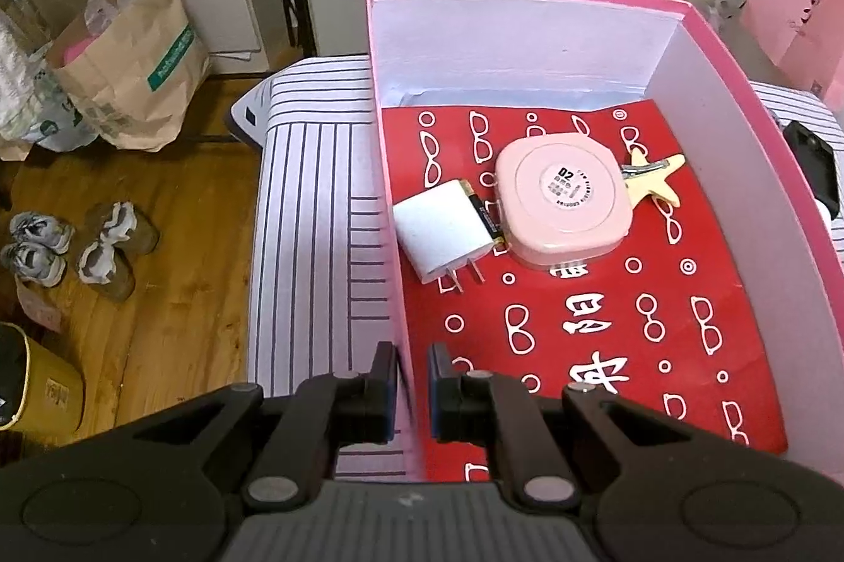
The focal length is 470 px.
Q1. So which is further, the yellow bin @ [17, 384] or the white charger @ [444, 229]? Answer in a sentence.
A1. As for the yellow bin @ [17, 384] and the white charger @ [444, 229], the farther away is the yellow bin.

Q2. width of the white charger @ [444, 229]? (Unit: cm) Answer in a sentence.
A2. For the white charger @ [444, 229], the width is 4.4 centimetres.

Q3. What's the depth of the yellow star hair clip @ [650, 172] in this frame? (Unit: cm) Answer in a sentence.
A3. Measured from the camera, the yellow star hair clip @ [650, 172] is 26.4 centimetres away.

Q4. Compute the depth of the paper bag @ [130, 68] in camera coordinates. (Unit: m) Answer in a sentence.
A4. From the viewpoint of this photo, the paper bag @ [130, 68] is 0.777 metres away.

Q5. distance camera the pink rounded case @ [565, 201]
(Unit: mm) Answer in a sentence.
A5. Seen from the camera, the pink rounded case @ [565, 201] lies at a depth of 245 millimetres.

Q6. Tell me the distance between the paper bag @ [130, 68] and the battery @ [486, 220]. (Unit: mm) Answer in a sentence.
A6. Measured in 3D, the distance from the paper bag @ [130, 68] to the battery @ [486, 220] is 859 millimetres.

